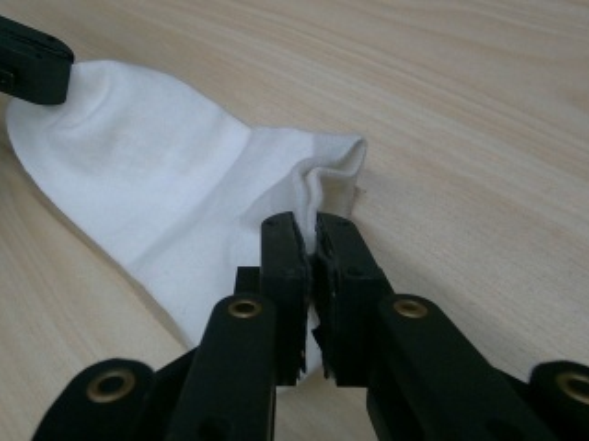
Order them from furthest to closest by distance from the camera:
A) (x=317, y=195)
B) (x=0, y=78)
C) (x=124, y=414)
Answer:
(x=0, y=78), (x=317, y=195), (x=124, y=414)

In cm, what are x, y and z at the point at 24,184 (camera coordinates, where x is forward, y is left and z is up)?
(19.1, 13.5, 1.8)

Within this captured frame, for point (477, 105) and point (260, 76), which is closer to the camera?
point (477, 105)

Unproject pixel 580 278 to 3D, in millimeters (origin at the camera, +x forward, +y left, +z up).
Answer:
(132, -91, -18)

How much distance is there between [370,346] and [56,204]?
0.168m

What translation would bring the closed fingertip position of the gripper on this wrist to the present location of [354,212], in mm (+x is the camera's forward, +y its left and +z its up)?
(42, -21, 10)

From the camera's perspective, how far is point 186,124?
16.9cm

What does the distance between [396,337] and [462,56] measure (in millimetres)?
159

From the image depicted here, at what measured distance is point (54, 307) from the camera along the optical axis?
0.158 metres

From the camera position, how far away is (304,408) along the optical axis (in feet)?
0.419

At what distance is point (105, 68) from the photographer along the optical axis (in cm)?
17.2

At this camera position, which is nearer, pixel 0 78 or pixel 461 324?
pixel 461 324

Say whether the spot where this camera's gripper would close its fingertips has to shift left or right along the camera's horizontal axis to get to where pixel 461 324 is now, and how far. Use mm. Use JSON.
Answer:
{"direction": "right", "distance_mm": 52}

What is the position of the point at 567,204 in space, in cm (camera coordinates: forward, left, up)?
(14.3, -9.4, 0.5)

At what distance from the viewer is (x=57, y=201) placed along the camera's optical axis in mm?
174

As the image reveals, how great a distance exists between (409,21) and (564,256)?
12.7 centimetres

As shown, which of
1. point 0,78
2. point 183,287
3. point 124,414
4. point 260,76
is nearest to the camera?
point 124,414

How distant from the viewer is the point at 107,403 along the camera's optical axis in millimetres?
50

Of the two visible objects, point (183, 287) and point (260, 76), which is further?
point (260, 76)

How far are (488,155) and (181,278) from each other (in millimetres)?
123

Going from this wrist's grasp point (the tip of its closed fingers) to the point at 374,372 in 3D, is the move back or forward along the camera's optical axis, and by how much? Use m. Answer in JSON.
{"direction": "back", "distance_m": 0.040}

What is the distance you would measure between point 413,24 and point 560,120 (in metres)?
0.079

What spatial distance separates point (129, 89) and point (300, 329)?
0.144m

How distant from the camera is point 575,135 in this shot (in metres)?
0.155

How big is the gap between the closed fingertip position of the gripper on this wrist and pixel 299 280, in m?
0.039

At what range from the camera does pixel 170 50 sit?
0.216 m

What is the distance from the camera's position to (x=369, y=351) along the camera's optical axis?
75 millimetres
